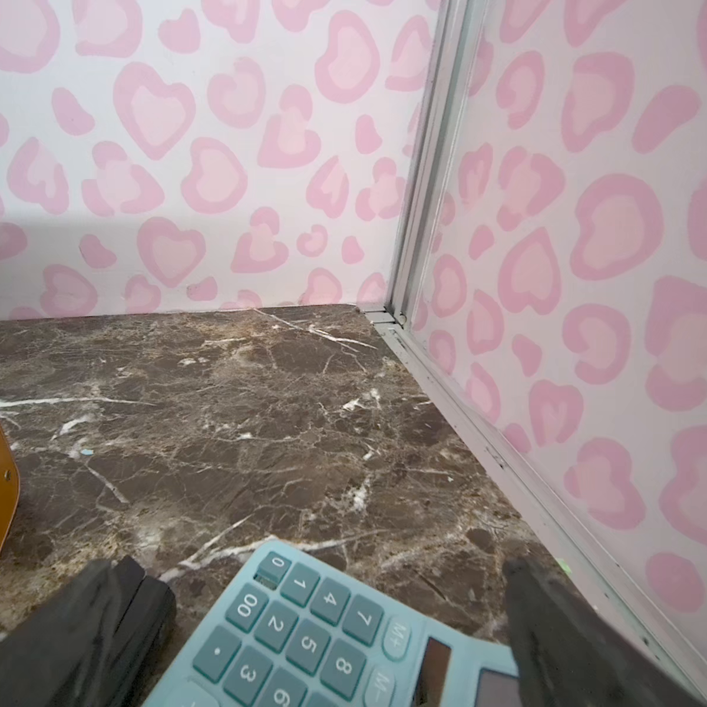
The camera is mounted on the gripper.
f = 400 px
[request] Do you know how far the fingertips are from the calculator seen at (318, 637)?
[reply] approximately 103 mm
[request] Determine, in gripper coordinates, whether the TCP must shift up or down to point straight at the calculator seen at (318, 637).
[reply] down
